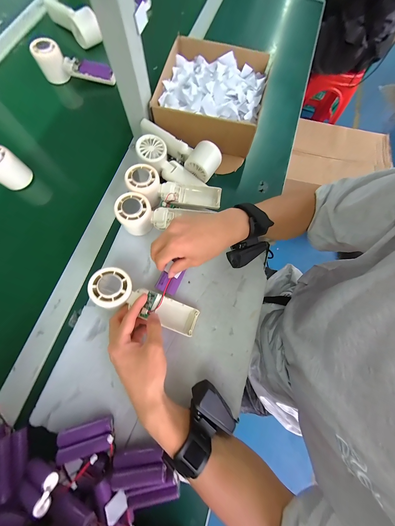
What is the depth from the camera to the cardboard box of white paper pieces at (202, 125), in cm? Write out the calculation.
Edge pixels: (240, 47), (216, 174)
True size across the line of sight ≈ 27.3 cm
Size in the image = √((240 - 216)² + (174 - 47)²) = 129 px
Focal length ≈ 190 px
Distance from the camera = focal length · true size / size in the image = 190 · 27.3 / 129 = 40.2 cm
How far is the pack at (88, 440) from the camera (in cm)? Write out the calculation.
Edge pixels: (58, 448), (113, 431)
True size across the line of sight ≈ 7.8 cm
Size in the image = √((113 - 58)² + (448 - 431)²) = 58 px
Distance from the camera = focal length · true size / size in the image = 190 · 7.8 / 58 = 25.6 cm
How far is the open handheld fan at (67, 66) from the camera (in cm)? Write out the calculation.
Edge pixels: (29, 46), (114, 85)
True size across the line of sight ≈ 21.2 cm
Size in the image = √((114 - 29)² + (85 - 46)²) = 94 px
Distance from the camera = focal length · true size / size in the image = 190 · 21.2 / 94 = 42.9 cm
